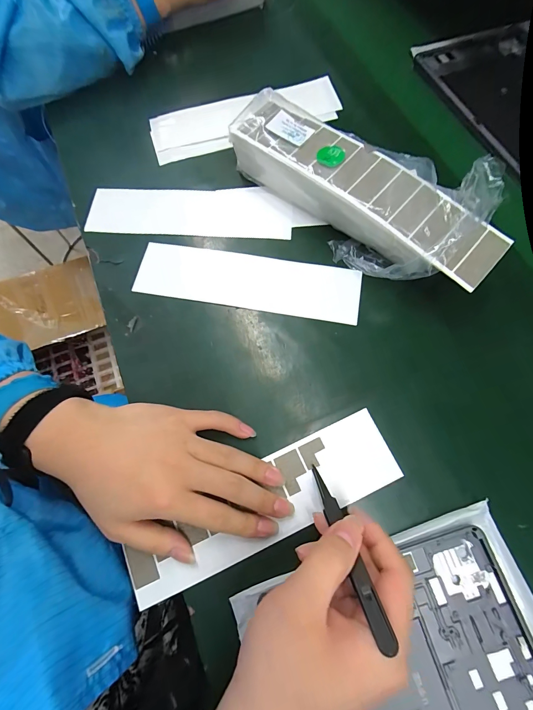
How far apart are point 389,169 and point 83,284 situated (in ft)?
2.72

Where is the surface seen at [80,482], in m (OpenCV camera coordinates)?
(-0.128, 0.088, 0.214)

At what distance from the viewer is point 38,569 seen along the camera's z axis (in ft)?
0.66

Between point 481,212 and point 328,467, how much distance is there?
238mm

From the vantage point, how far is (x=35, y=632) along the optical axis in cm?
17.5

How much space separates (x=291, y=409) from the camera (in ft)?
0.87

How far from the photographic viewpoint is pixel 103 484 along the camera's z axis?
0.21 meters

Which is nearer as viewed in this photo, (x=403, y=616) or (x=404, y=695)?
(x=403, y=616)

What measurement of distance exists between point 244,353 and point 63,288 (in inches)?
31.00

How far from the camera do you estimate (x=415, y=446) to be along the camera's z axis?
0.25 meters

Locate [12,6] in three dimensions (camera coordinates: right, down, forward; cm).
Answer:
(-26.6, -36.6, 32.7)

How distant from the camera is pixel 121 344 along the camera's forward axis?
0.952 feet

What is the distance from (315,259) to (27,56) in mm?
399

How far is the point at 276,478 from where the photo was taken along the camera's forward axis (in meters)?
0.24

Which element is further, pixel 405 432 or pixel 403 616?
pixel 405 432

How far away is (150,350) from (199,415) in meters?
0.09

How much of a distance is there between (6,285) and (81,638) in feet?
3.11

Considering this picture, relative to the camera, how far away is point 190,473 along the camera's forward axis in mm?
219

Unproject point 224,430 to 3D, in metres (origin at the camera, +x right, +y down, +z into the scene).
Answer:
(-0.033, 0.060, 0.249)

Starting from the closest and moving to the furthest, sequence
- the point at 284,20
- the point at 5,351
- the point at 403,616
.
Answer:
the point at 403,616 → the point at 5,351 → the point at 284,20

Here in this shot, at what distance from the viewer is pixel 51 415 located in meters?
0.23

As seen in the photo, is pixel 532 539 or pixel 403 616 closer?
pixel 403 616

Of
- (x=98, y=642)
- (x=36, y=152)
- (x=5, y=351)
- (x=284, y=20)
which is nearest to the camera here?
(x=98, y=642)
